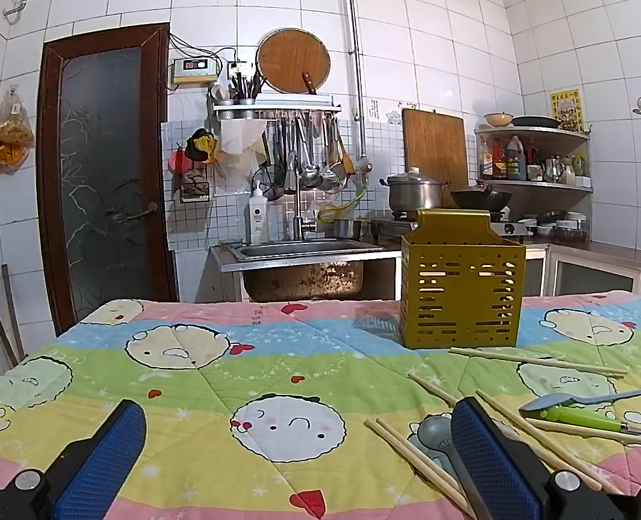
[request] Which sits further from the lens, the surface at (182, 225) or the surface at (193, 330)?
[reply] surface at (182, 225)
[request] Who is nearer to the camera, the surface at (521, 156) or the surface at (45, 172)?
[reply] surface at (45, 172)
[request] What's the camera's distance to the surface at (493, 63) (meters)? Number only.
[reply] 2.08
